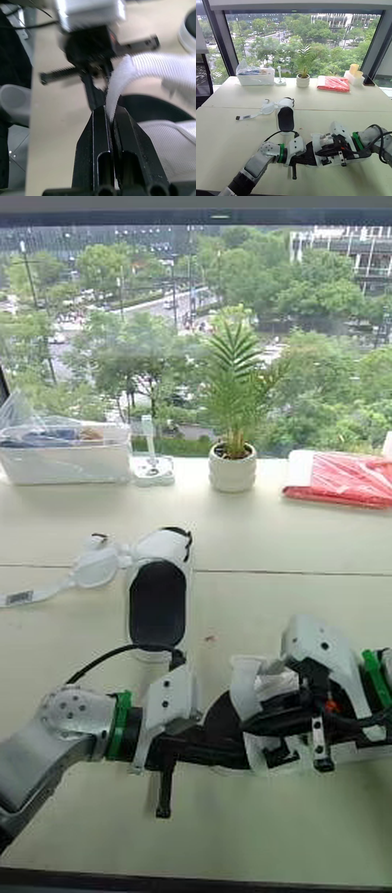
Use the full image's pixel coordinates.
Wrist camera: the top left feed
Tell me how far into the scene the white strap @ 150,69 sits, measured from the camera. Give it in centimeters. Approximately 6.6 centimeters
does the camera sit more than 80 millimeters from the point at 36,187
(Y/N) Y
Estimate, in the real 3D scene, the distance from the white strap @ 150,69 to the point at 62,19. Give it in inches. Approximately 2.5 inches
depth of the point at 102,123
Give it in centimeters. Approximately 7.3 centimeters
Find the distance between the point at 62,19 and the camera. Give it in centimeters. Approximately 9.5 centimeters
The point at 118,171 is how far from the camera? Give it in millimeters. Approximately 64 millimeters
